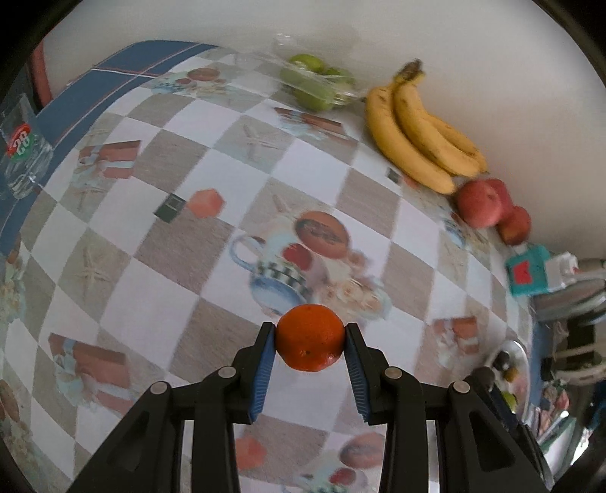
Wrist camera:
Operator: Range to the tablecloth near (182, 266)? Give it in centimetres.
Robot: 15.7 centimeters.
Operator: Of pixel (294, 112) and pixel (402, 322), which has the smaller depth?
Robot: Pixel (402, 322).
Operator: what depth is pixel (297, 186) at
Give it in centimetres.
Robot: 20.6 centimeters.
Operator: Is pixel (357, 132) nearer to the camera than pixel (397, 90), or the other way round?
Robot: Pixel (397, 90).
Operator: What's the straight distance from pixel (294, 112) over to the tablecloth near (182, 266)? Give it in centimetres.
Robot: 22.2 centimeters.
